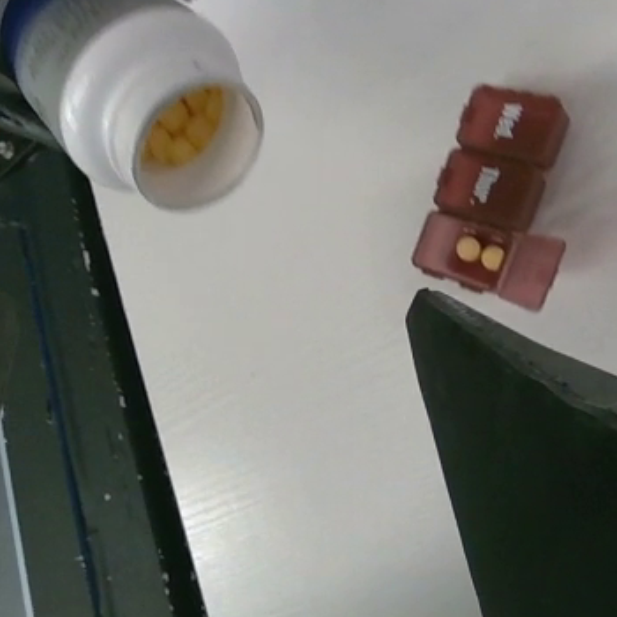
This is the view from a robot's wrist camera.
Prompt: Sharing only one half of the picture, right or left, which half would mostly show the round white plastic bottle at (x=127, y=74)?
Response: left

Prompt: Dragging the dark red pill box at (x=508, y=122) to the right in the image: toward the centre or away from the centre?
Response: away from the centre

